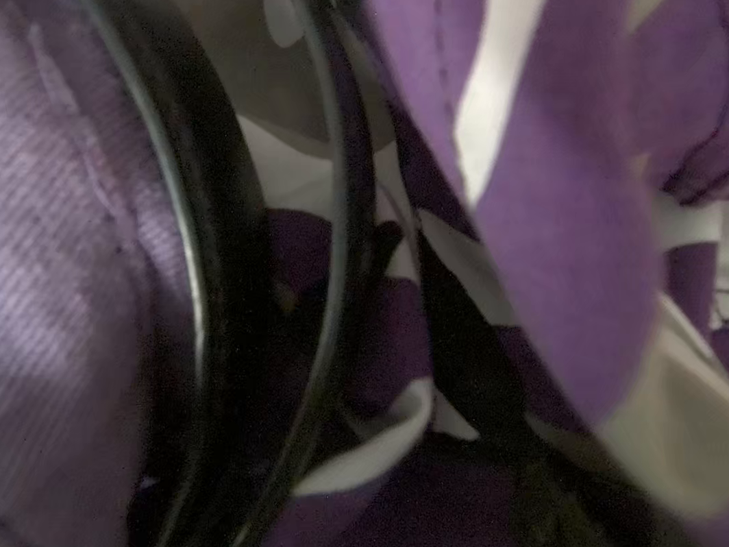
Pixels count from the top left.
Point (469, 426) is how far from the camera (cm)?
12 cm

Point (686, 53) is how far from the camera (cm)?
9 cm

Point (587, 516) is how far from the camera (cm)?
9 cm

